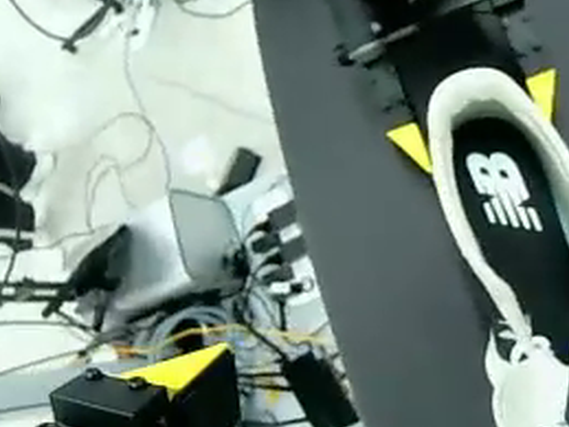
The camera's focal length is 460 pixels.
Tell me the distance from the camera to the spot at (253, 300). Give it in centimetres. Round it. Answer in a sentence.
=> The distance from the camera to the spot at (253, 300) comes out to 114 centimetres.
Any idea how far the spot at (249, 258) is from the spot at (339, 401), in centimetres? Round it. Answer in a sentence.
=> As the crow flies, the spot at (249, 258) to the spot at (339, 401) is 40 centimetres.
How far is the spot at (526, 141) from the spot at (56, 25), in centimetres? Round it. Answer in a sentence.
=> The spot at (526, 141) and the spot at (56, 25) sit about 252 centimetres from each other.
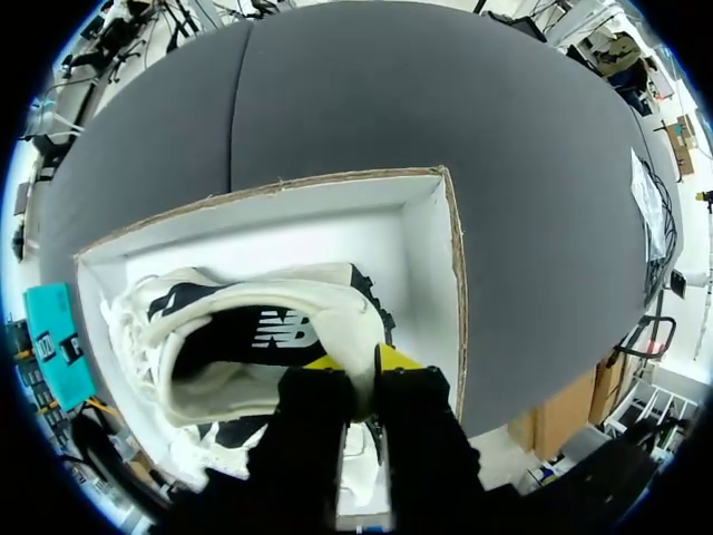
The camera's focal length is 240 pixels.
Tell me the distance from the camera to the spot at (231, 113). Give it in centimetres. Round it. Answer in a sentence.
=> The distance from the camera to the spot at (231, 113) comes out to 20 centimetres.
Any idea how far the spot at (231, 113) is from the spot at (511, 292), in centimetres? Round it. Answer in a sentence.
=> As the crow flies, the spot at (231, 113) to the spot at (511, 292) is 39 centimetres.
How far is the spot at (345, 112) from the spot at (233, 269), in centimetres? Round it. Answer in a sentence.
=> The spot at (345, 112) and the spot at (233, 269) sit about 20 centimetres from each other.
